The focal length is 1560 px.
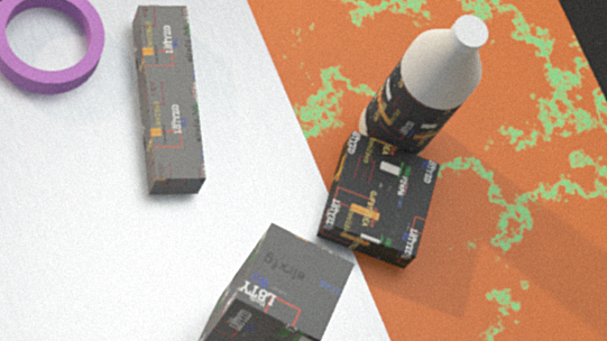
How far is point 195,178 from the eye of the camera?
137.8 centimetres

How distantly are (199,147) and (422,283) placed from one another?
0.798 ft

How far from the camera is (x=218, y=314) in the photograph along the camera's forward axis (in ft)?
4.179

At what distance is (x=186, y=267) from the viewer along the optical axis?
138.3cm

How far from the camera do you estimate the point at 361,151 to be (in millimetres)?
1435

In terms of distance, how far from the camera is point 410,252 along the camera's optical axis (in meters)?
1.408

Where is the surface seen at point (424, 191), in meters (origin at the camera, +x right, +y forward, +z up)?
(0.112, 1.437, -0.019)

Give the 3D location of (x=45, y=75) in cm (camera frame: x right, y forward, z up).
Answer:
(-22.8, 139.1, 8.4)

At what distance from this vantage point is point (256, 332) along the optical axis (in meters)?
1.219

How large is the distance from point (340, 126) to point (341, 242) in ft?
0.399

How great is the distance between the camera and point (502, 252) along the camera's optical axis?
147.4 cm

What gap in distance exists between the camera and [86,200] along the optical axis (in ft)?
4.534

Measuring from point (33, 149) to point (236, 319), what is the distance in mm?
288
